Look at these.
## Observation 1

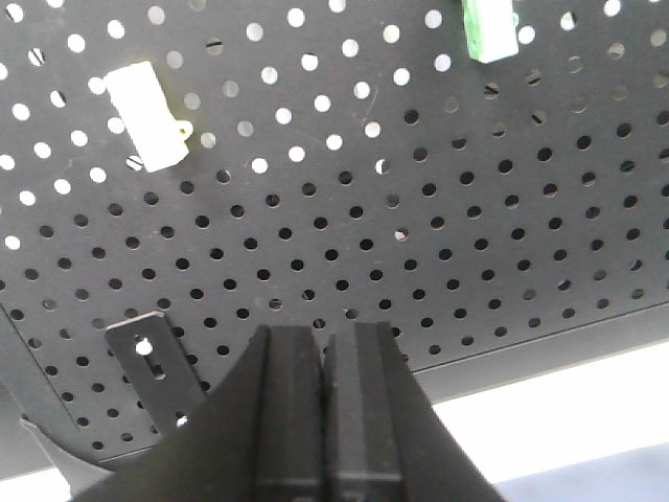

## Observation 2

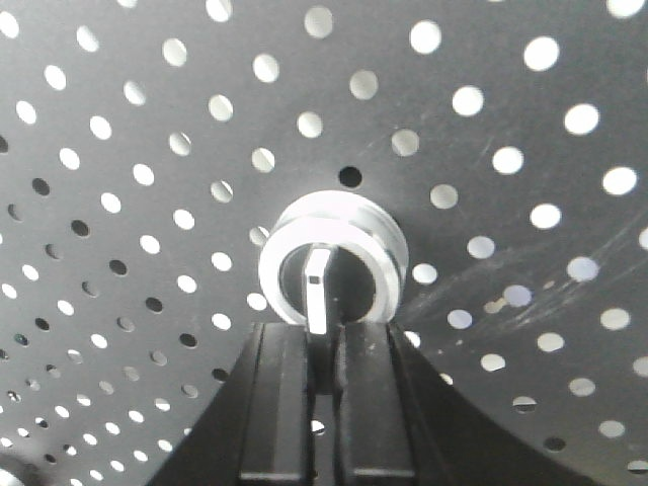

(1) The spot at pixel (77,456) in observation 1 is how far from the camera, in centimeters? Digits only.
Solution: 26.0
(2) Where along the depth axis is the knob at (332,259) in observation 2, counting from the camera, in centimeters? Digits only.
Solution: 11.3
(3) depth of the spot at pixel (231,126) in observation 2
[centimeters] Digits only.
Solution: 12.9
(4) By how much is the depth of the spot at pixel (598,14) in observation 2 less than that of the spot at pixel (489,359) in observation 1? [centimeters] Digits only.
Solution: 13.9
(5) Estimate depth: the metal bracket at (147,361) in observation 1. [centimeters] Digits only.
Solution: 23.8
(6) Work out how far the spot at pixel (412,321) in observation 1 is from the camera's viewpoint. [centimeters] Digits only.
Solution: 23.5
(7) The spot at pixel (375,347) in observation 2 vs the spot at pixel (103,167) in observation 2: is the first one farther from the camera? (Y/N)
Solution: N
